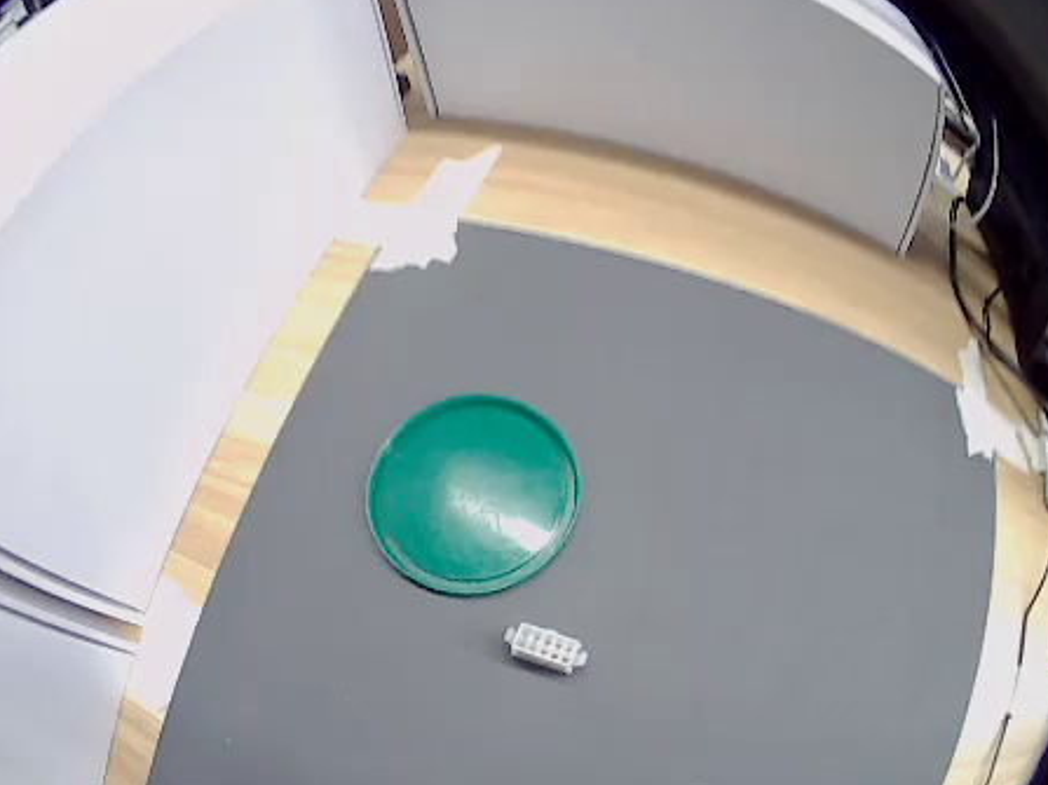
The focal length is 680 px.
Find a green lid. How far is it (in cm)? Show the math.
Location: (477, 493)
Endpoints: (366, 495), (580, 495)
Apparent size = 580 - 366 = 214 px
Real size ≈ 8.8 cm
Distance = focal length × real size / apparent size = 680 × 8.8 / 214 = 28.0 cm
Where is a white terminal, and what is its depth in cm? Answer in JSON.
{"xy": [545, 650], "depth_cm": 23.1}
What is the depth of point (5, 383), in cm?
16.3
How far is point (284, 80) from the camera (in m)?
0.25
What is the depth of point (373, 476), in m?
0.28
